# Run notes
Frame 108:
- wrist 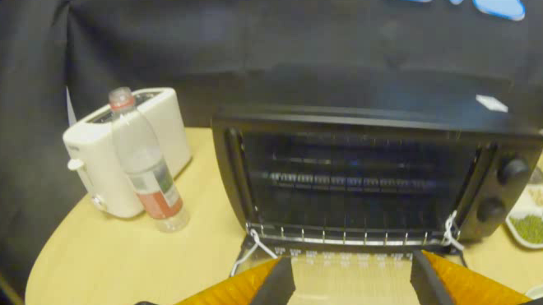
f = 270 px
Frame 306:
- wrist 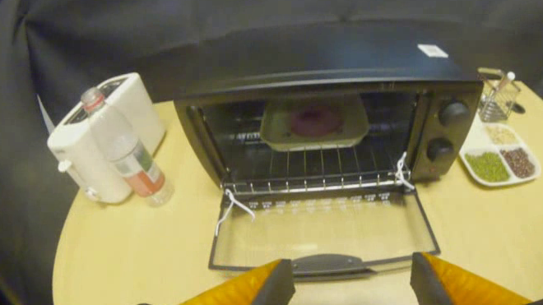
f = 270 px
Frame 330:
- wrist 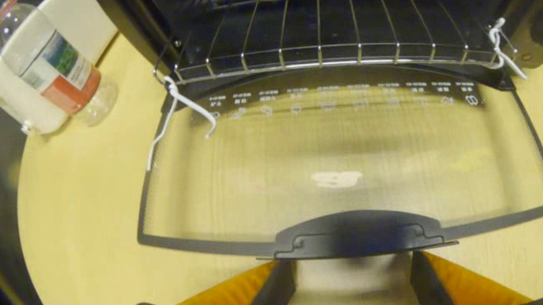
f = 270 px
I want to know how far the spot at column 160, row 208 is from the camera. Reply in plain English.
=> Its depth is about 19.7 cm.
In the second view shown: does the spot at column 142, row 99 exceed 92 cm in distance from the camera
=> nope
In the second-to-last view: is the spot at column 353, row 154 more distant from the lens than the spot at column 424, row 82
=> yep
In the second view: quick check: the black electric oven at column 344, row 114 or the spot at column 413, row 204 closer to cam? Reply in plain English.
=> The spot at column 413, row 204 is closer to the camera.
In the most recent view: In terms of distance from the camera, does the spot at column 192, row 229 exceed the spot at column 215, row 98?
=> nope
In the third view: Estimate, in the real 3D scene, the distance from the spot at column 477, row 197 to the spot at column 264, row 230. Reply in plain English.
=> 14.8 cm or so.
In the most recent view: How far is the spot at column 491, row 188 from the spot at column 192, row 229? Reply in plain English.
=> Around 21.8 cm.
